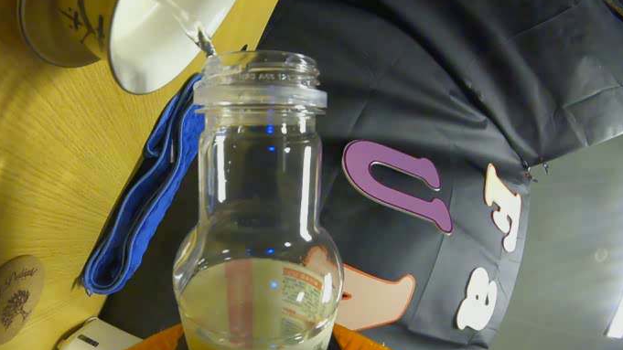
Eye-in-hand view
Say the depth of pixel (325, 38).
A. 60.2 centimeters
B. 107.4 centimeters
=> A
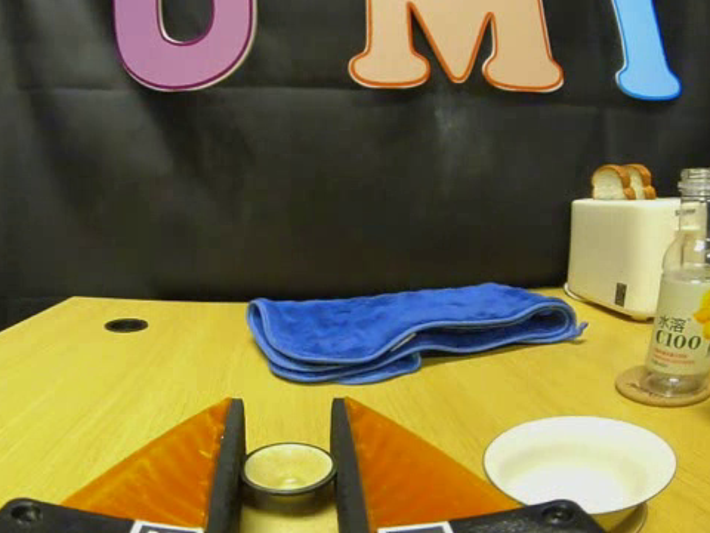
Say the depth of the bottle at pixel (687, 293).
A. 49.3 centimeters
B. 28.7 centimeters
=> B
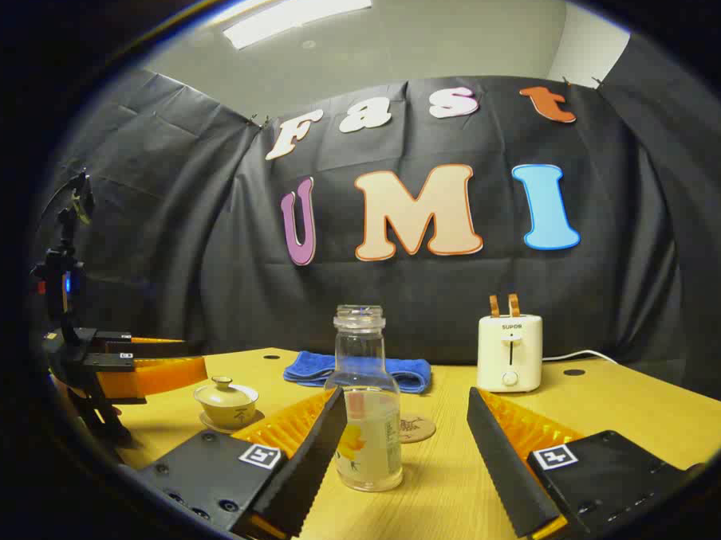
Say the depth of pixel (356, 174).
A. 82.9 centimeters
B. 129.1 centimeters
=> A
